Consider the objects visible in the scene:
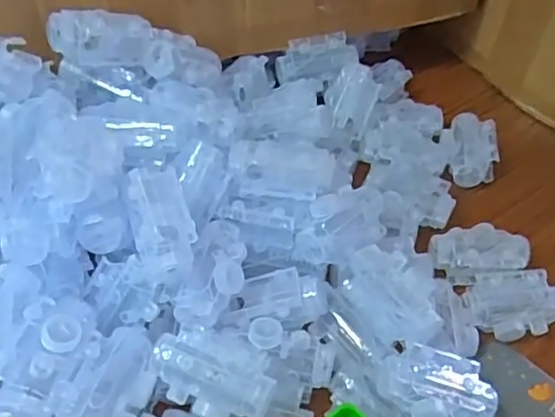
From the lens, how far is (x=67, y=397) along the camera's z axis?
1.019 feet

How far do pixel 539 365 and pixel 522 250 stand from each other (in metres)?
0.084

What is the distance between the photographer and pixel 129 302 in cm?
36.4

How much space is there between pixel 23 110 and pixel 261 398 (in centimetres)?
24.0

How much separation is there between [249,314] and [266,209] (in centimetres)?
7.1

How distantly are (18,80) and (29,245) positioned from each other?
0.128 m

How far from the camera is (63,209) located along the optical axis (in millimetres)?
354

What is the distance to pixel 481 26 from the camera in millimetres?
583

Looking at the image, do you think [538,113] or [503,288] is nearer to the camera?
[503,288]

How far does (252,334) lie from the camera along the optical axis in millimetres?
360

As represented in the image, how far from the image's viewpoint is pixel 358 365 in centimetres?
37.4

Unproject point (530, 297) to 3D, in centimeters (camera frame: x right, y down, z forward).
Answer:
(17.4, 6.1, 40.8)

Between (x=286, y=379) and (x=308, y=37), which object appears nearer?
(x=286, y=379)

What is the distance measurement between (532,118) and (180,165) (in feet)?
1.147

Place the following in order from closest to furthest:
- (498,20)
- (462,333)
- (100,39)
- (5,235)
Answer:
(5,235), (462,333), (100,39), (498,20)

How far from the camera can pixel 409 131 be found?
518mm

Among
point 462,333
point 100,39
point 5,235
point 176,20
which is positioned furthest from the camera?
point 176,20

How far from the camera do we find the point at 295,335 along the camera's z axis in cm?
36.3

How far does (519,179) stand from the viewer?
0.522 m

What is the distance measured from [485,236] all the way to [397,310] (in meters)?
0.123

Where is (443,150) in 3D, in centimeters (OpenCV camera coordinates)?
(14.0, -4.9, 51.5)

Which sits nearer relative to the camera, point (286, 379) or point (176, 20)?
point (286, 379)

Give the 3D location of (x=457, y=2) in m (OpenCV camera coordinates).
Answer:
(0.163, -0.185, 0.561)
